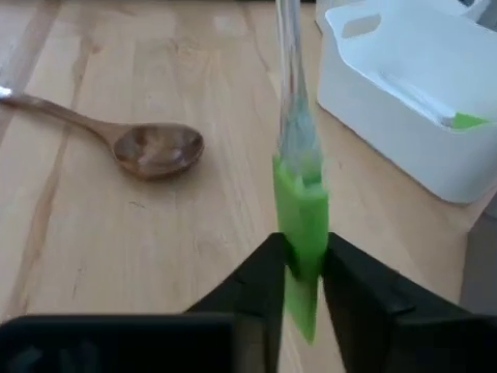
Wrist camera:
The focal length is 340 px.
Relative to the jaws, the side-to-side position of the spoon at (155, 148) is 94 millimetres to the left.
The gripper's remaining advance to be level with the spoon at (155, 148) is 146 millimetres.
